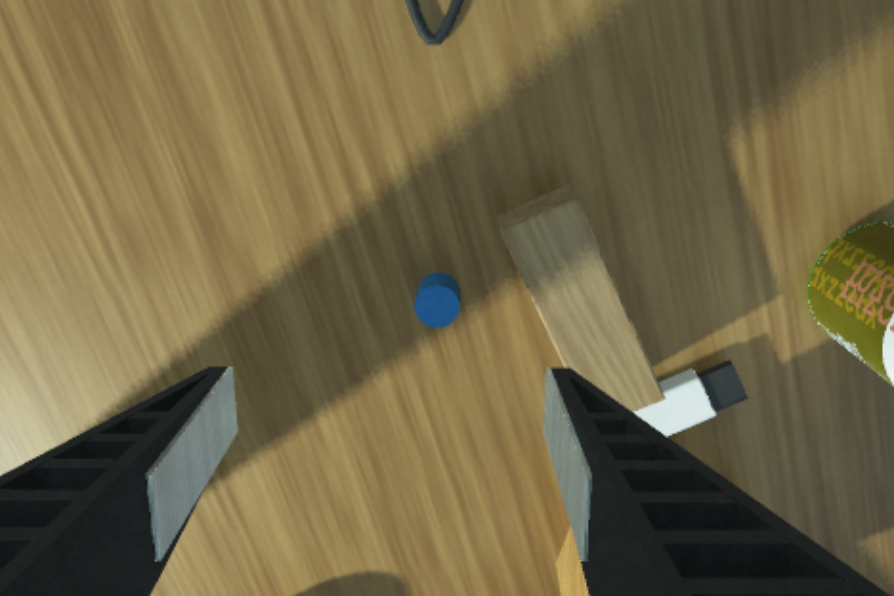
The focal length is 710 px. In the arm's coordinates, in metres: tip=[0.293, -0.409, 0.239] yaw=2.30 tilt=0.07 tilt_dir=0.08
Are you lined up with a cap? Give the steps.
Cap: pixel (438, 300)
Where the gripper would land: (434, 212)
Error right in the picture ~ 0.002 m
Error up in the picture ~ -0.032 m
Picture right, in the arm's axes = (cos(yaw), sin(yaw)) = (cos(2.30), sin(2.30)) = (-0.666, 0.746)
Picture up, in the arm's axes = (-sin(yaw), cos(yaw)) = (-0.746, -0.666)
Move = error right * picture right + error up * picture up = 0.002 * (-0.666, 0.746) + (-0.032) * (-0.746, -0.666) = (0.023, 0.023) m
Target = tip + move = (0.293, -0.409) + (0.023, 0.023) = (0.316, -0.386) m
Distance to move = sqrt(0.023**2 + 0.023**2) = 0.033 m
Lined up (within 0.02 m)? 0.033 >= 0.02, so no
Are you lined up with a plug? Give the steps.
Plug: pixel (694, 398)
Where the gripper would land: (434, 212)
Error right in the picture ~ 0.111 m
Error up in the picture ~ -0.077 m
Picture right, in the arm's axes = (cos(yaw), sin(yaw)) = (cos(2.30), sin(2.30)) = (-0.666, 0.746)
Picture up, in the arm's axes = (-sin(yaw), cos(yaw)) = (-0.746, -0.666)
Move = error right * picture right + error up * picture up = 0.111 * (-0.666, 0.746) + (-0.077) * (-0.746, -0.666) = (-0.016, 0.134) m
Target = tip + move = (0.293, -0.409) + (-0.016, 0.134) = (0.277, -0.275) m
Distance to move = sqrt((-0.016)**2 + 0.134**2) = 0.135 m
Lined up (within 0.02 m)? 0.135 >= 0.02, so no
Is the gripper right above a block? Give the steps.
Block: pixel (579, 297)
Where the gripper would land: (434, 212)
Error right in the picture ~ 0.057 m
Error up in the picture ~ -0.026 m
Picture right, in the arm's axes = (cos(yaw), sin(yaw)) = (cos(2.30), sin(2.30)) = (-0.666, 0.746)
Picture up, in the arm's axes = (-sin(yaw), cos(yaw)) = (-0.746, -0.666)
Move = error right * picture right + error up * picture up = 0.057 * (-0.666, 0.746) + (-0.026) * (-0.746, -0.666) = (-0.019, 0.060) m
Target = tip + move = (0.293, -0.409) + (-0.019, 0.060) = (0.274, -0.349) m
Distance to move = sqrt((-0.019)**2 + 0.060**2) = 0.063 m
Lined up (within 0.02 m)? 0.063 >= 0.02, so no
